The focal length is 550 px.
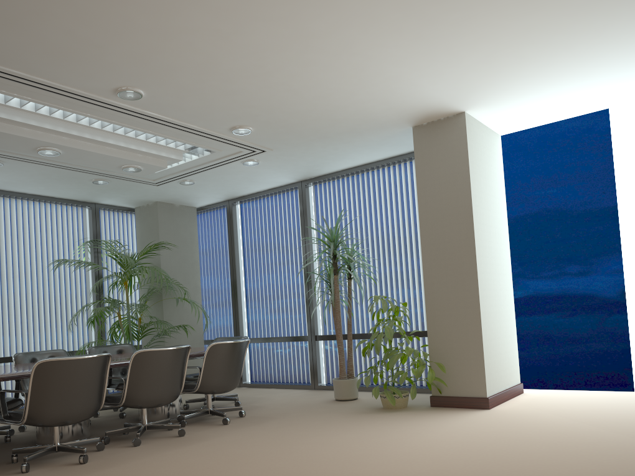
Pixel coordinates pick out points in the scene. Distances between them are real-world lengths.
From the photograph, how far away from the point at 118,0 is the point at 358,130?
313 cm

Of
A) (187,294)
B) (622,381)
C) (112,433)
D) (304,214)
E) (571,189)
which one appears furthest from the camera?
(571,189)

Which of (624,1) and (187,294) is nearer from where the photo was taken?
(624,1)

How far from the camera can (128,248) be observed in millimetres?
9169

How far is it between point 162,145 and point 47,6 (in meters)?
2.71

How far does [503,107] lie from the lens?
19.0 feet

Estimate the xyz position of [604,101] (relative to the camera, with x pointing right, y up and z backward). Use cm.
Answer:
(294, 138, -579)

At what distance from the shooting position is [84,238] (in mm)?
8517

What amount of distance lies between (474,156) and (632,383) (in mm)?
27603

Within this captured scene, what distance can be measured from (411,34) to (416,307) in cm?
375

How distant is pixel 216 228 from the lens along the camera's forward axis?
940 cm

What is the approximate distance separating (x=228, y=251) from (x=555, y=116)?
5272mm

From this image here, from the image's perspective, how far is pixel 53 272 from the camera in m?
8.08

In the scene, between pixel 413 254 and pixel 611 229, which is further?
pixel 611 229

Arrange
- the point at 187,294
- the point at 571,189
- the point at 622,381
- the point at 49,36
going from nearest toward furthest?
the point at 49,36 → the point at 187,294 → the point at 622,381 → the point at 571,189

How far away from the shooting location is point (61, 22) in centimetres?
372

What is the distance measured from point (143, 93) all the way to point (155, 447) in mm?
3050

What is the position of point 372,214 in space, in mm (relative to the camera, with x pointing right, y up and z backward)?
(747, 305, -7516)

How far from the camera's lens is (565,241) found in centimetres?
2981

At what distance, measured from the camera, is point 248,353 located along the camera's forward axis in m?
8.71

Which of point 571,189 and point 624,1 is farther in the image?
point 571,189

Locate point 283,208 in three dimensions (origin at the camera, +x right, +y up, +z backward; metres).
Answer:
(-0.52, 0.45, -8.53)

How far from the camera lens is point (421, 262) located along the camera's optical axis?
23.0 feet
